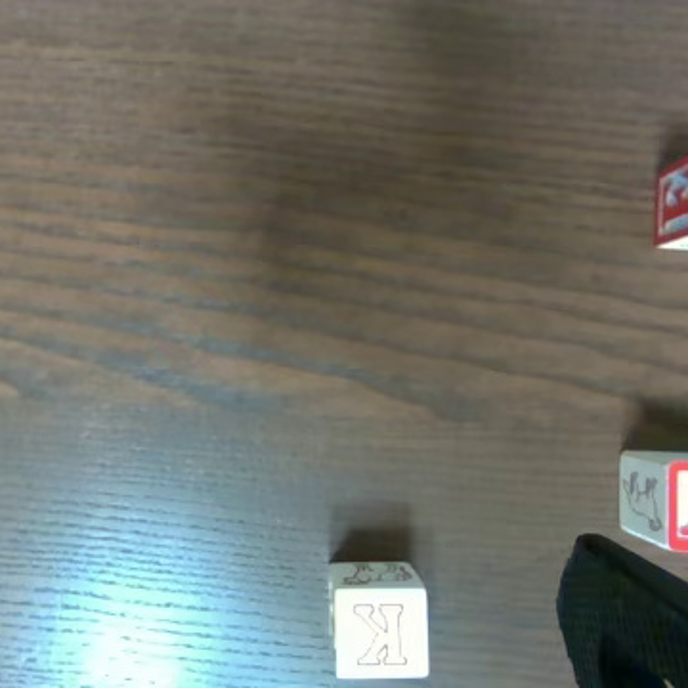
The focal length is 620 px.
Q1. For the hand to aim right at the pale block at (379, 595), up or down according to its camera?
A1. Head down to aim at the pale block at (379, 595).

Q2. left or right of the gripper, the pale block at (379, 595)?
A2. The answer is right.

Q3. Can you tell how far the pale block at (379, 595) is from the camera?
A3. Estimated at 0.204 m.

